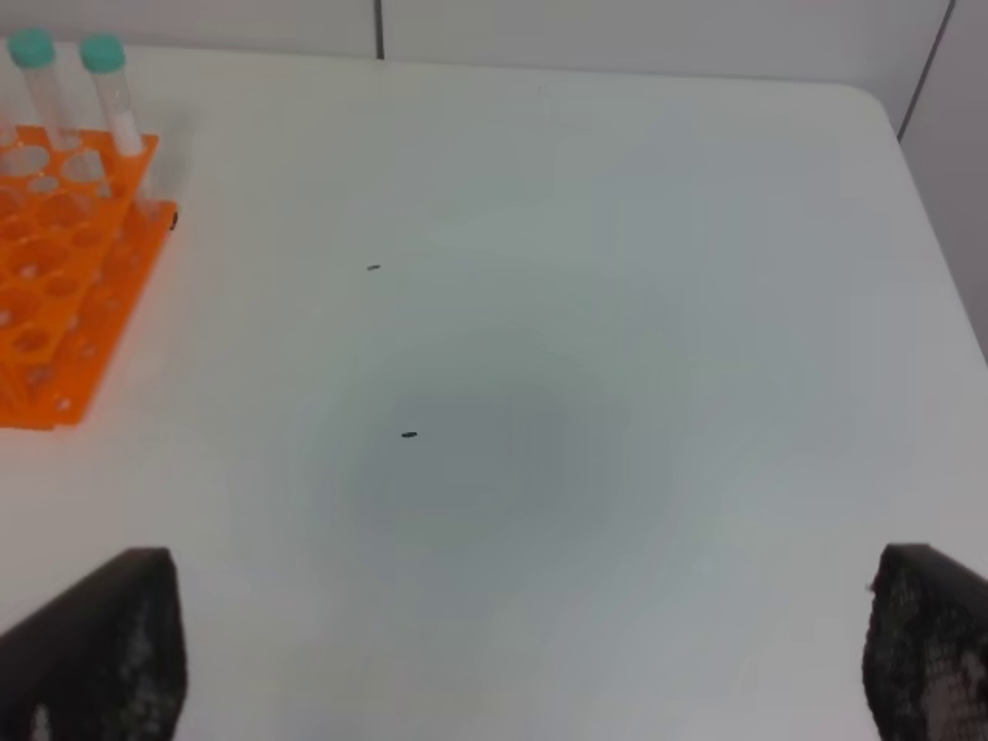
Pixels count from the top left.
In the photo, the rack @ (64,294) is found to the left of the gripper.
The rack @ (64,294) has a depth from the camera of 46.8 centimetres.
